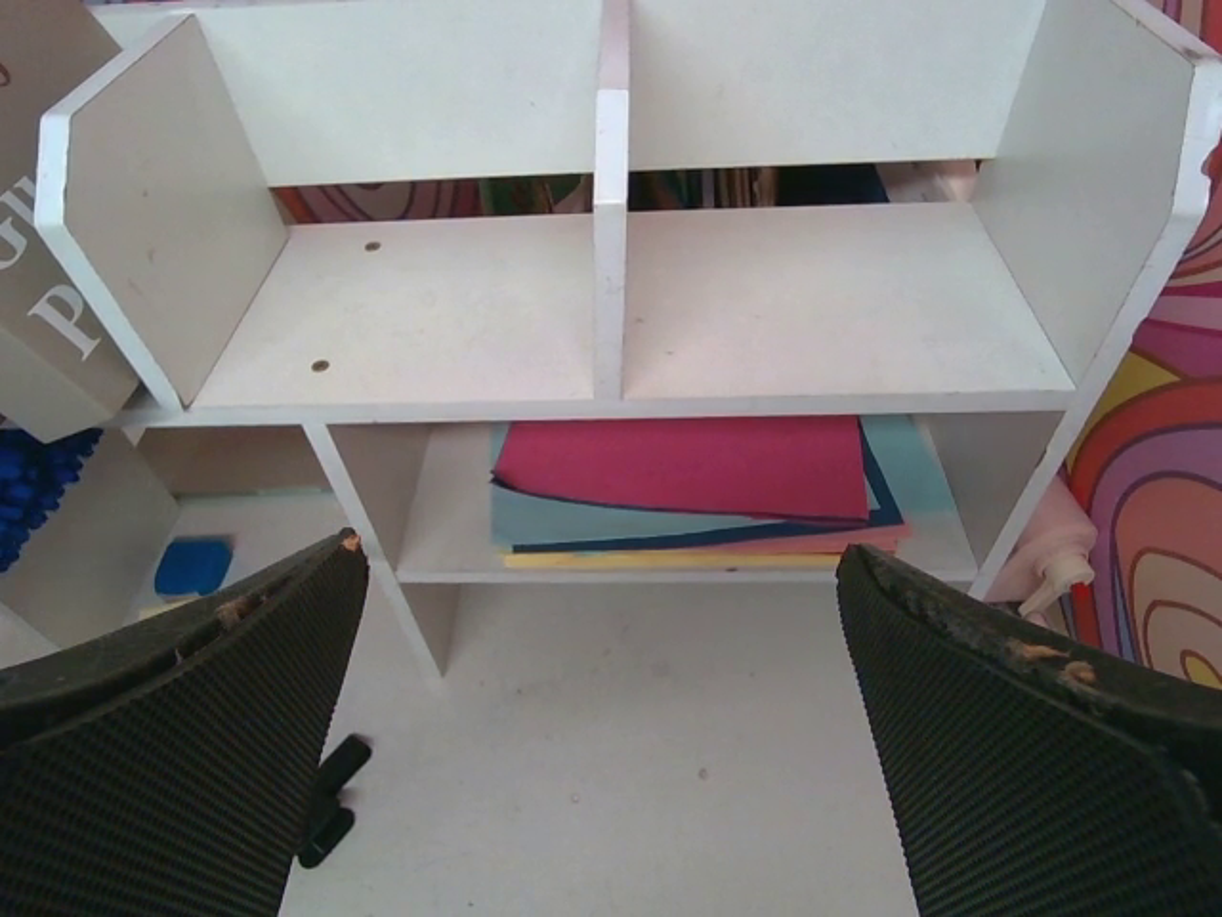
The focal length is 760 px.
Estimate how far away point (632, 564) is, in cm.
40.2
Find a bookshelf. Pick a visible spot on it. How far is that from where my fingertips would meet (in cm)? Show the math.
Where the fingertips would meet: at (601, 555), depth ≈ 14.9 cm
Bookshelf: at (982, 316), depth ≈ 33.2 cm
Forward = object depth − fingertip depth = 33.2 − 14.9 = 18.3 cm
Right of the fingertips ≈ 16.6 cm
Down from the fingertips ≈ -8.4 cm
Straight-line distance = √(forward² + right² + down²) = √(18.3² + 16.6² + (-8.4)²) = 26.1 cm
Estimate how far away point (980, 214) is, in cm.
38.1
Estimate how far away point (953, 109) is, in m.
0.344
